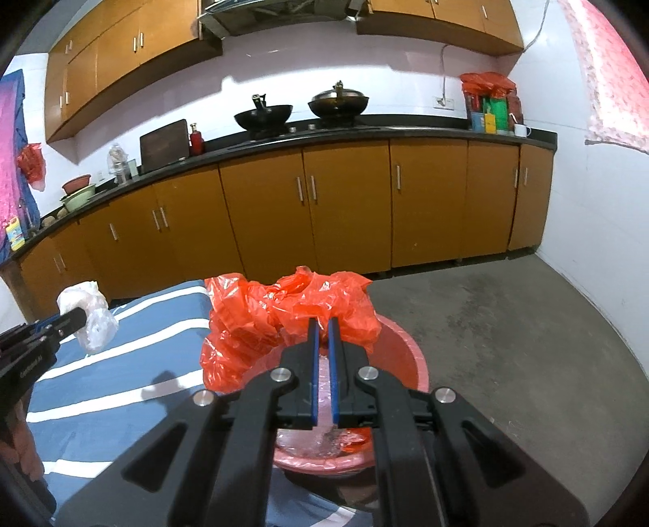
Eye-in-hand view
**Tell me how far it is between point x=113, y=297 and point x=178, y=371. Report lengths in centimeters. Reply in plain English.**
The distance from point x=113, y=297 to point x=178, y=371 is 160.6 cm.

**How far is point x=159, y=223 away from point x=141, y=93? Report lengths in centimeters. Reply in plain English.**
Point x=141, y=93 lies at a distance from point x=159, y=223 of about 117.6 cm.

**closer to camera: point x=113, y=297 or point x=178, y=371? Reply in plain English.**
Of point x=113, y=297 and point x=178, y=371, the camera is closer to point x=178, y=371.

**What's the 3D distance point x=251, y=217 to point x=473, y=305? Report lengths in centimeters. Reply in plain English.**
distance from point x=251, y=217 to point x=473, y=305 is roughly 114.0 cm

